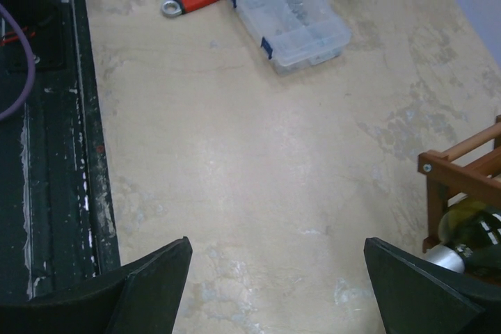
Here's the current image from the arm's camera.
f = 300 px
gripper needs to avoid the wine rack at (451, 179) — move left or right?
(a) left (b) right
a
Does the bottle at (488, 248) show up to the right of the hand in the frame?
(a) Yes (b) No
a
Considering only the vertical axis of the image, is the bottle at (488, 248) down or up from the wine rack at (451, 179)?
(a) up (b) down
b
